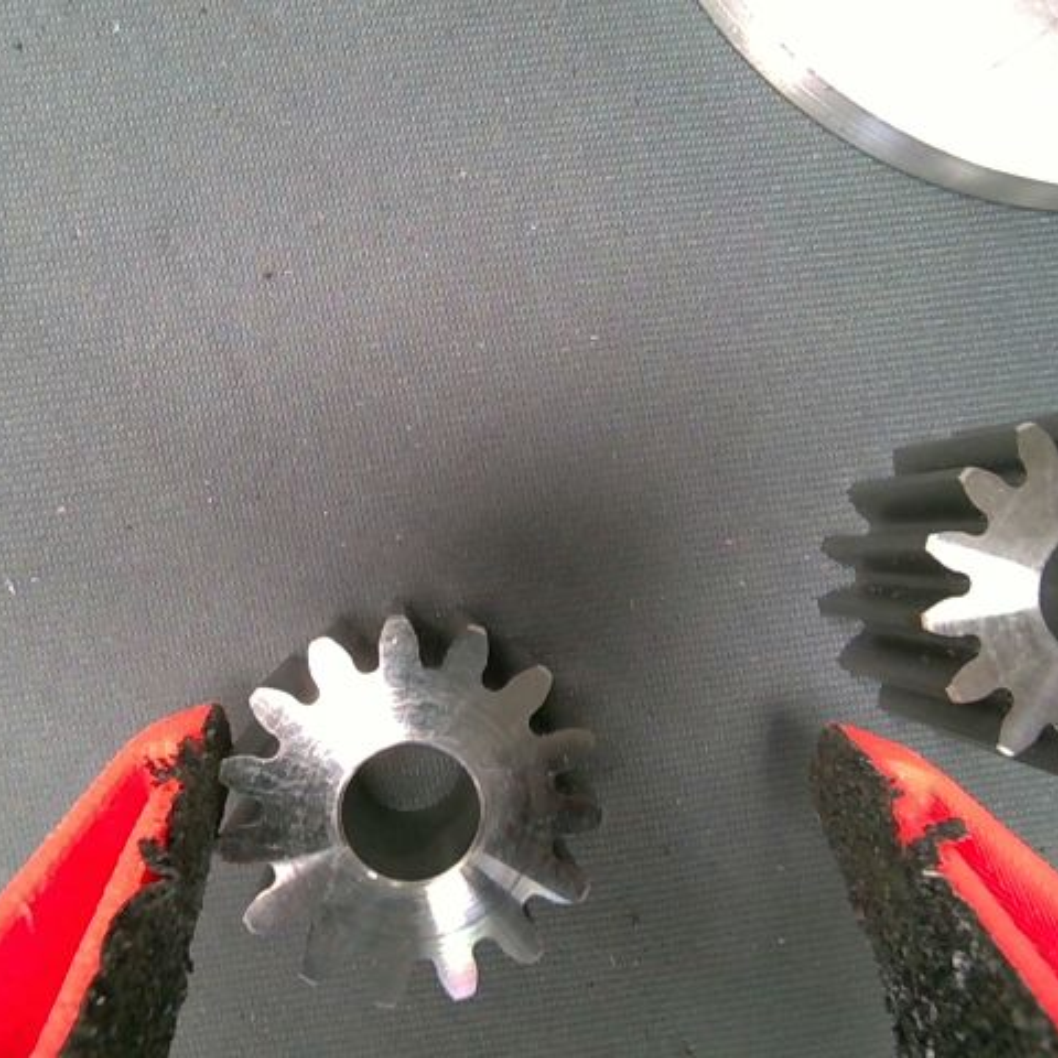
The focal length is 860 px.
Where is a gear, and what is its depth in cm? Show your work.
Location: (395, 891)
Edges: (409, 624), (409, 968)
Span in pixels = 968 - 624 = 344 px
Real span ≈ 3.7 cm
Depth = focal length · real span / span in pixels = 860 · 3.7 / 344 = 9.2 cm
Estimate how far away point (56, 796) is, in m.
0.11
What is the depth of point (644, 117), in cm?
11.8
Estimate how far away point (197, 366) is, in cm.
11.5
